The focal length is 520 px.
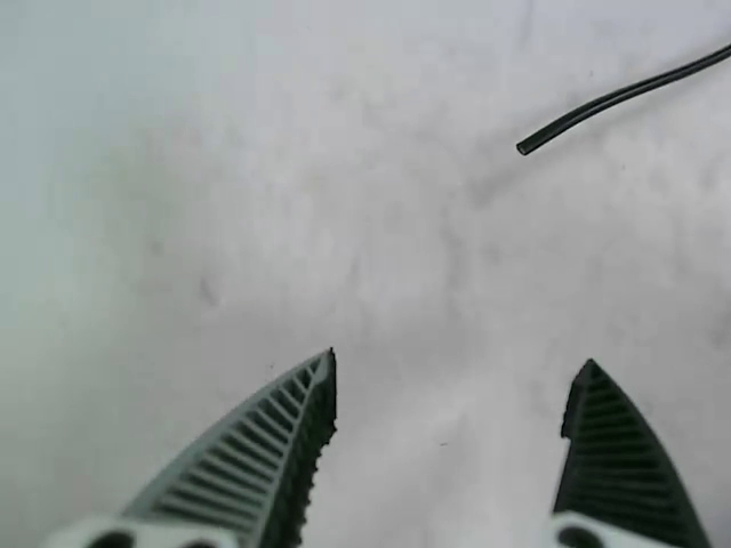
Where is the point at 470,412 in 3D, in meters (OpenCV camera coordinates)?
(0.032, 0.040, 0.143)

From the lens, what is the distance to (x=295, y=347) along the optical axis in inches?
6.02

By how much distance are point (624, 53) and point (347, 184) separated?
0.085 metres

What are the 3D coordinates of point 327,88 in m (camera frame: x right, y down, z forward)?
(-0.008, -0.055, 0.160)

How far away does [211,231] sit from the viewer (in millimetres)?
162

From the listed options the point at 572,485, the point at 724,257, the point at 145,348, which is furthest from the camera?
the point at 145,348

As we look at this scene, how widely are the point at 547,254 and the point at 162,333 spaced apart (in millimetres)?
116

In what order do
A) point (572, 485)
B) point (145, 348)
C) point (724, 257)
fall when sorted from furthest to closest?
point (145, 348)
point (724, 257)
point (572, 485)

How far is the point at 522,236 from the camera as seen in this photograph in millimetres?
146

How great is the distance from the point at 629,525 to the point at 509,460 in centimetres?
6.1

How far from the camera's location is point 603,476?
0.089 m

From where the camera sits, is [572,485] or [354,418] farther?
[354,418]

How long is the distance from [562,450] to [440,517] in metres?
0.038

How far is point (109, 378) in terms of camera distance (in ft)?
0.530

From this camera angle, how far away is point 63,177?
172 millimetres

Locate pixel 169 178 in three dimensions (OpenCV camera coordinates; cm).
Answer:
(-5.9, -2.8, 16.6)

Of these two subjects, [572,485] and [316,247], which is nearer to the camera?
[572,485]

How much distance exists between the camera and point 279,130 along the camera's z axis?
0.161 m

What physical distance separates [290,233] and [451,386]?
2.55 inches

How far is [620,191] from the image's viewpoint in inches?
5.61

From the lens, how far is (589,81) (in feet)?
0.481

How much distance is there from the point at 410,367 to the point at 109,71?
5.42 inches

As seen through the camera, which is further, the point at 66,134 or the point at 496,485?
the point at 66,134
